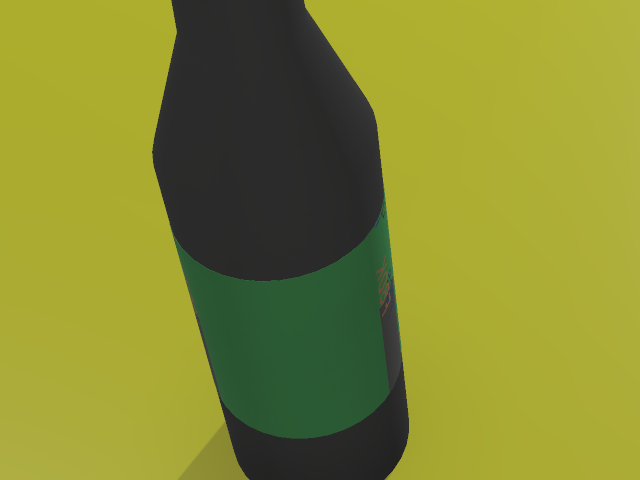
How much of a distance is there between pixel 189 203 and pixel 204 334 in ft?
0.214

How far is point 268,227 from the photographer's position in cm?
35.6

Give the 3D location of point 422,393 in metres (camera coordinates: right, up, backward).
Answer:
(0.035, -0.052, -0.482)

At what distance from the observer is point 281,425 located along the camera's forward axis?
16.69 inches

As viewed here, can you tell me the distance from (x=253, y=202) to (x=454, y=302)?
17.1cm

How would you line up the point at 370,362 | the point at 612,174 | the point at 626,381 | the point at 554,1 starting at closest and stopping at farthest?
the point at 370,362, the point at 626,381, the point at 612,174, the point at 554,1

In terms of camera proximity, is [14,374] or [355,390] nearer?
[355,390]

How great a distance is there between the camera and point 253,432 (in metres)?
0.435

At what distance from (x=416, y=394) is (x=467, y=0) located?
0.208 metres

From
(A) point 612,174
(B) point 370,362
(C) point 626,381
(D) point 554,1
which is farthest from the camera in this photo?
(D) point 554,1

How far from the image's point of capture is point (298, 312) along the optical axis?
38.2cm

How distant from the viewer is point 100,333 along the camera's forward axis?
515 millimetres

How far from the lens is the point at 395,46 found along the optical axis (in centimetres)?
60.1

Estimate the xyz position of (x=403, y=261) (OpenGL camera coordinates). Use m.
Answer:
(0.031, -0.008, -0.522)

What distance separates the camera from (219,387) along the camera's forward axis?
43.3 centimetres

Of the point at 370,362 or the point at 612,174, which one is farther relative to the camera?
the point at 612,174

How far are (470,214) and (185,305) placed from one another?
0.368 ft

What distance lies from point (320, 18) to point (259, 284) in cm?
26.8

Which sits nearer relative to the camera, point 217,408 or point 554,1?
point 217,408

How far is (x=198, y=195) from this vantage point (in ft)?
1.169

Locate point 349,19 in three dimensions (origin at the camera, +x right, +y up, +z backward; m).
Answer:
(0.013, 0.096, -0.615)

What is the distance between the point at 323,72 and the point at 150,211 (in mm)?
218

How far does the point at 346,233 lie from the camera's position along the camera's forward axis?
1.212 ft
